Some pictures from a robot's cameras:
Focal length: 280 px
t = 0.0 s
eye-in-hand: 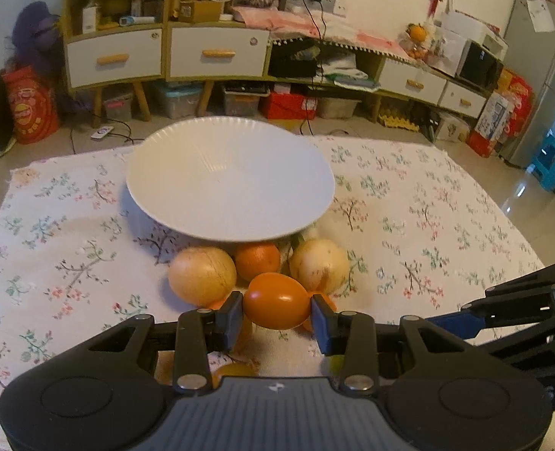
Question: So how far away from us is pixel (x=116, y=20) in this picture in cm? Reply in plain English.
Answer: Looks like 71.0 cm.

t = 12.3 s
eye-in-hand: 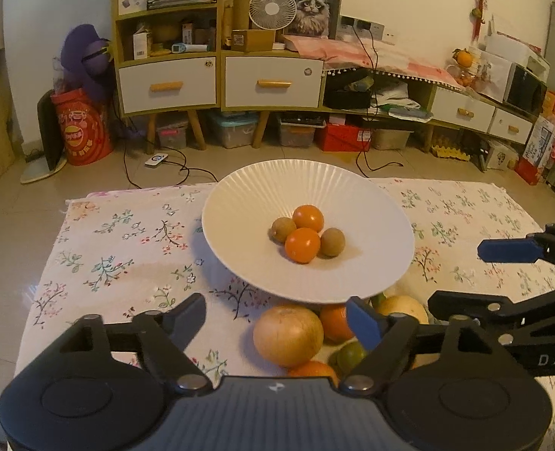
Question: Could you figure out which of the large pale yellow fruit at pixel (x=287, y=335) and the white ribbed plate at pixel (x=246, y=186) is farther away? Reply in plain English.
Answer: My answer is the white ribbed plate.

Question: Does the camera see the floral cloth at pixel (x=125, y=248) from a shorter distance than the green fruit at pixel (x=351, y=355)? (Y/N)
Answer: N

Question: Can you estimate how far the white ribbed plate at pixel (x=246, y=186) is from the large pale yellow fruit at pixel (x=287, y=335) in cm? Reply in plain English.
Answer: I'd say 18.1 cm.

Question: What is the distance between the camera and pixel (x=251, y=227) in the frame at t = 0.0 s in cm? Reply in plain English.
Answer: It's about 23.7 cm away.

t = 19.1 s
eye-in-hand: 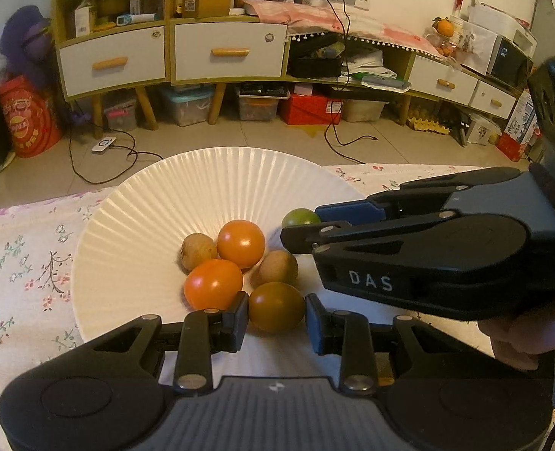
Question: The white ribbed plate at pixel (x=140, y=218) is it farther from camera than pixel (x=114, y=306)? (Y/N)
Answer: Y

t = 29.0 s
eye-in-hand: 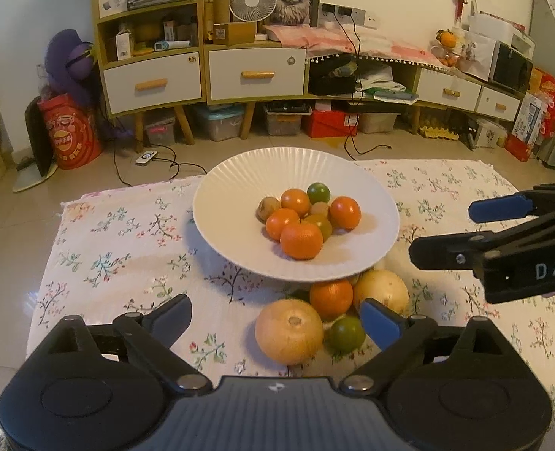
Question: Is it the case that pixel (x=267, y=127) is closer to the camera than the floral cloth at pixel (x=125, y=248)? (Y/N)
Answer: N

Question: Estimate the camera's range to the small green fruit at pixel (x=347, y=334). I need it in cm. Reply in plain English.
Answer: The camera is 20.0 cm from the small green fruit at pixel (x=347, y=334).

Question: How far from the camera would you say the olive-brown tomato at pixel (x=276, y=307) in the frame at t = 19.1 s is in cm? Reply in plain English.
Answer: Looks like 13.9 cm.

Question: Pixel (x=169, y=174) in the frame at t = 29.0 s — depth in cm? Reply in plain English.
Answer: Somewhere near 93.8 cm.

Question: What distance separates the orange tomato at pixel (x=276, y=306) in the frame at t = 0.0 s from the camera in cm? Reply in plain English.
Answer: 14.1 cm.

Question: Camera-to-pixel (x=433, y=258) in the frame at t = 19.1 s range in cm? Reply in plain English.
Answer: Around 7.8 cm.

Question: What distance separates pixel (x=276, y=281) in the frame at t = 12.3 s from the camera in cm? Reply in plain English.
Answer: I'd estimate 21.8 cm.

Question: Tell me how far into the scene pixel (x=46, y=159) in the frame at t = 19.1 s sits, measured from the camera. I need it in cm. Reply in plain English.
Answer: Somewhere near 77.0 cm.

